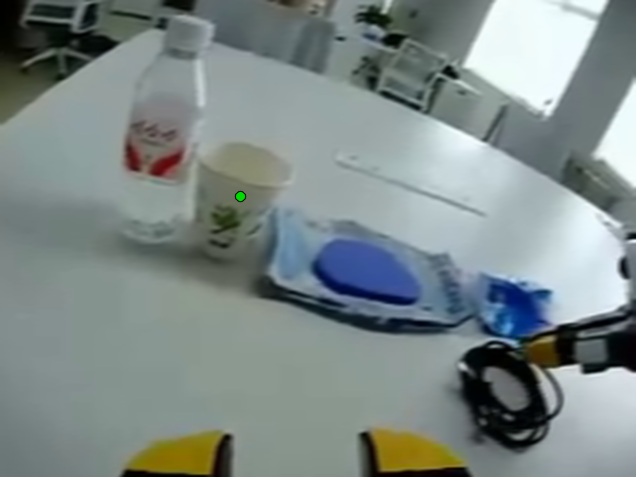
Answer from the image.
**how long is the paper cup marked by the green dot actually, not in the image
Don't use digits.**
Ten centimetres

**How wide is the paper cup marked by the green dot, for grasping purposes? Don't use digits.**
Six centimetres

